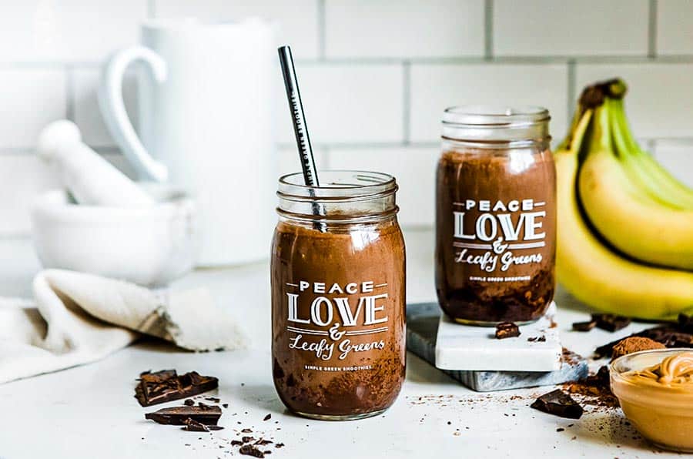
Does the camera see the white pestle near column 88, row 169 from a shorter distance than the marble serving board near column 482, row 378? No
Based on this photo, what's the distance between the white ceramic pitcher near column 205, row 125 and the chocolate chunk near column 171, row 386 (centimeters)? ~33.8 centimeters
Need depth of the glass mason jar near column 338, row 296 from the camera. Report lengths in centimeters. ~92.5 centimeters
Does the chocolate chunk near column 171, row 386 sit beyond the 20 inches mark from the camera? Yes
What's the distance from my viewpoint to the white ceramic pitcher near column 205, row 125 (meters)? ~1.281 meters
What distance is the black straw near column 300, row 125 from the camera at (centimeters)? ~94.9 centimeters
